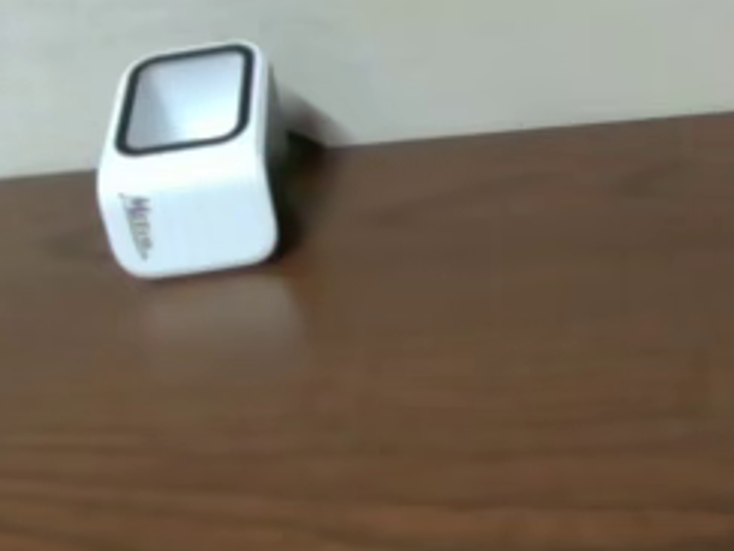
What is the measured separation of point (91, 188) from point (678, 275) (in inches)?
15.09

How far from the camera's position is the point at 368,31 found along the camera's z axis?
0.580 metres

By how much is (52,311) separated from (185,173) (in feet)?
0.330

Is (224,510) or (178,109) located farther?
(178,109)

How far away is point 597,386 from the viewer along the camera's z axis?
0.369 metres

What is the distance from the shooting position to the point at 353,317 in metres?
0.447

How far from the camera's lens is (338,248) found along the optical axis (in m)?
0.503

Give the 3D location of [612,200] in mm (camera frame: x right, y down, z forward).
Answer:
(126, -38, 488)

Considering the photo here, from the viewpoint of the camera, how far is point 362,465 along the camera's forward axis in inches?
14.25

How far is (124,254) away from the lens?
50.3 centimetres

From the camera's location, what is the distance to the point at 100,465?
394 millimetres

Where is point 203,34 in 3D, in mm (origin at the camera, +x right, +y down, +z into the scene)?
(-98, -147, 606)

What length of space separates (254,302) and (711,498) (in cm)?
24.2

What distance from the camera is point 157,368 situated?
444 millimetres

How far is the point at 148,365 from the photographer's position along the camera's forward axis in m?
0.449

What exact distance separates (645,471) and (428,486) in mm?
76

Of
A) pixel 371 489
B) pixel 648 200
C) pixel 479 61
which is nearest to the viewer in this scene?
pixel 371 489

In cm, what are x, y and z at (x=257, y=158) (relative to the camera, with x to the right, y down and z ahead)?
(-5.1, -5.7, 47.8)

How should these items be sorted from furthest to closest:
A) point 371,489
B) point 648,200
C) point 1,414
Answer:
point 648,200, point 1,414, point 371,489

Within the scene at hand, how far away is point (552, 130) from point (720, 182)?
0.402 ft

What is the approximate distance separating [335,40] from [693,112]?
21.6 centimetres

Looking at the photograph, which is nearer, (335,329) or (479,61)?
(335,329)

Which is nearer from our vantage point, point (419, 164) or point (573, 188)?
point (573, 188)
